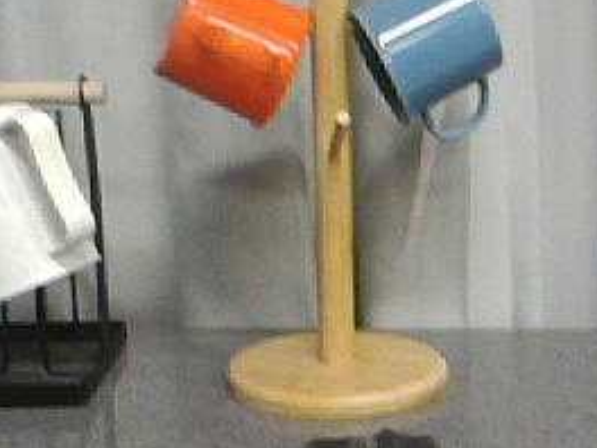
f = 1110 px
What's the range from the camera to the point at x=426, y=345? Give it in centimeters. 74.1 cm
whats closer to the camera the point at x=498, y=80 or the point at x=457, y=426 the point at x=457, y=426
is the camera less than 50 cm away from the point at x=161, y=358 no
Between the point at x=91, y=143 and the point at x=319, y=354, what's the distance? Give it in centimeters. 19.3 cm
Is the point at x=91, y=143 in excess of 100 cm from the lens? no
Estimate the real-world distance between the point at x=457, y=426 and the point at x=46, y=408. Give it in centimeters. 23.5 cm
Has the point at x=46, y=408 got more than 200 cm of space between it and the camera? no
